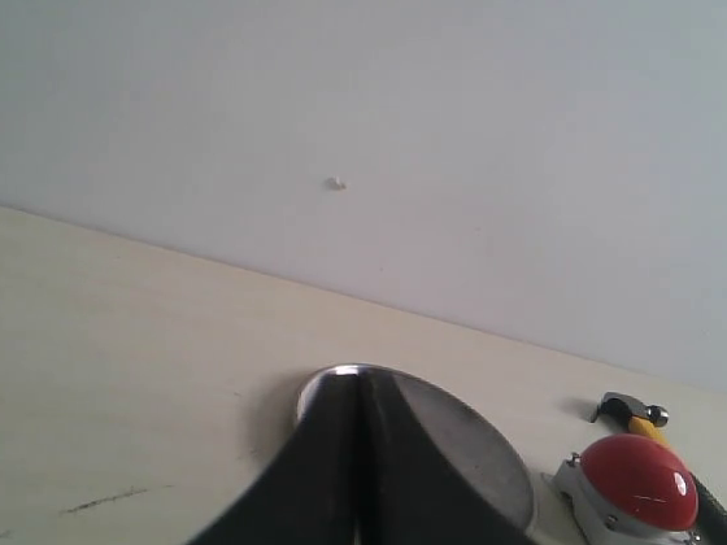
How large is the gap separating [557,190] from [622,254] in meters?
0.132

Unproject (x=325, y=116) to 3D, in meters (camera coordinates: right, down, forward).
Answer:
(-0.039, -0.159, 0.643)

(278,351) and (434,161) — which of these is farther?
(434,161)

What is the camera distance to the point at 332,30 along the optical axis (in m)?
0.605

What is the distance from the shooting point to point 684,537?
1.657ft

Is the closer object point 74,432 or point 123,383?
point 74,432

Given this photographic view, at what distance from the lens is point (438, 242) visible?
0.734 metres

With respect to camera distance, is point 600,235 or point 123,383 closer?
point 123,383

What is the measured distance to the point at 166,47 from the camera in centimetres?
58.7

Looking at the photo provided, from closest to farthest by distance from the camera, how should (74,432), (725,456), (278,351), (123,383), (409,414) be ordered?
1. (409,414)
2. (74,432)
3. (123,383)
4. (278,351)
5. (725,456)

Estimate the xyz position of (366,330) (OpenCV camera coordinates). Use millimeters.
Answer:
(3, 62, 688)

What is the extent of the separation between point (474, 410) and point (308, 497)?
1.727ft

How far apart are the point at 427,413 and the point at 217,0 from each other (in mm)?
417

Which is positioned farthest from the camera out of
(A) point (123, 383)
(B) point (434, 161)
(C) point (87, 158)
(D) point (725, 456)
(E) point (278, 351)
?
(D) point (725, 456)

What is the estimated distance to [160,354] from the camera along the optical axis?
51.0 cm

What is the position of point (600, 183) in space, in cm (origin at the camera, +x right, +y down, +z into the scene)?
(27.1, -10.2, 73.5)

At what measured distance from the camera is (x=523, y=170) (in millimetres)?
710

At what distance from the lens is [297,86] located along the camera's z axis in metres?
0.624

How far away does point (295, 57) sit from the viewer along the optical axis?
2.005 ft

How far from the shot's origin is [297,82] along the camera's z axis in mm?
622

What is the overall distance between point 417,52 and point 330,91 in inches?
3.71

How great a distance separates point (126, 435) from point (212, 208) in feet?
0.994

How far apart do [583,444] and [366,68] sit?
42.8cm
